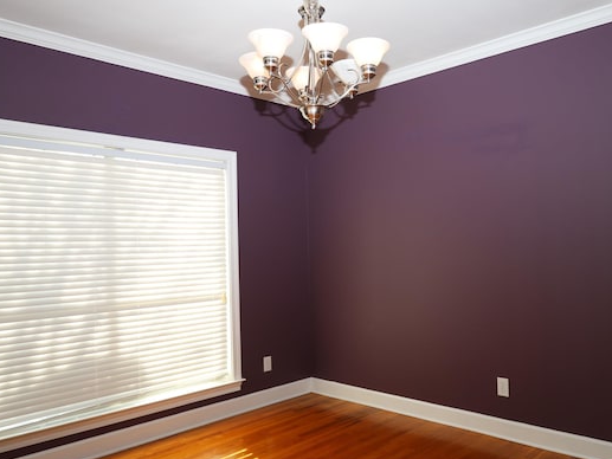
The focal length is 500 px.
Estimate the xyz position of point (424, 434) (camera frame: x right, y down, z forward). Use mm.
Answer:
(839, 1454, 3464)

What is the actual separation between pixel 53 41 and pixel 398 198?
265cm

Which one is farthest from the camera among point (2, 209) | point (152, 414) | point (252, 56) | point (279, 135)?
point (279, 135)

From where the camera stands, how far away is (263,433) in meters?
3.63

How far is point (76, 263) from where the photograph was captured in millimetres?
3315

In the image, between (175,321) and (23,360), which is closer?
(23,360)

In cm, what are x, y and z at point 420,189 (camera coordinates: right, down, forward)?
(91, -31, 387)

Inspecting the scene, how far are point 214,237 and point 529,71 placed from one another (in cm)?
262

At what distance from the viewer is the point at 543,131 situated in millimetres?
3184

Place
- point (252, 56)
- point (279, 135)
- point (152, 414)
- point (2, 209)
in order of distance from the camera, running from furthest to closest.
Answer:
point (279, 135)
point (152, 414)
point (2, 209)
point (252, 56)

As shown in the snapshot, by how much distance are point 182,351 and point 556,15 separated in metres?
3.44

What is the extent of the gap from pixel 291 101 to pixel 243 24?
1.42 m

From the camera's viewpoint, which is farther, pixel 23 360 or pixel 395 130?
pixel 395 130

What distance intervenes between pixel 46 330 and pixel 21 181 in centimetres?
93

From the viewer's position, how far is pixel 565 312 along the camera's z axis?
3062 mm

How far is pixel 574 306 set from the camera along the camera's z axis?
3024 millimetres

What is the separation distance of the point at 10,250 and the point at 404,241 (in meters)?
2.72

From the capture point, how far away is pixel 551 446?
10.1ft

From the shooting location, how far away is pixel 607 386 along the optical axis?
2.88m

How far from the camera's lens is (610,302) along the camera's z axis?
2.88 meters

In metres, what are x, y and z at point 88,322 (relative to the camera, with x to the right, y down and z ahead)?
(-1.44, 0.62, 3.35)

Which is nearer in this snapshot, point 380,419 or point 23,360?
point 23,360

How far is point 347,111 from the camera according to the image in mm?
4403
